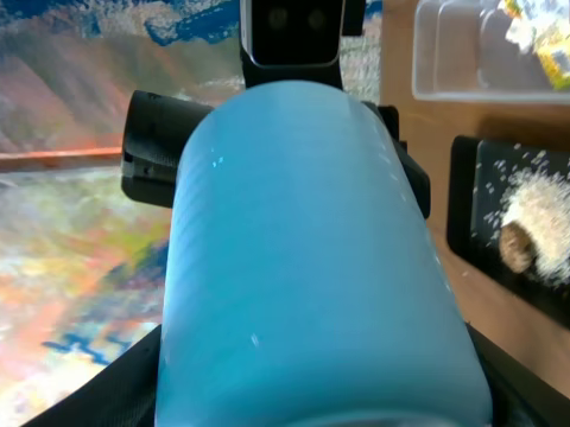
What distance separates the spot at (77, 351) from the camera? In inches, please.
40.7 in.
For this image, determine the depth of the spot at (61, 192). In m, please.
0.901 m.
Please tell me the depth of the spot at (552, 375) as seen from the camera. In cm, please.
45.8 cm.
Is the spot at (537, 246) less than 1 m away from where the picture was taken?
Yes.
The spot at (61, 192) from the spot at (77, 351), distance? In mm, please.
425 mm.
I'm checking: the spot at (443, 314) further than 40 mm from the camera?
Yes.
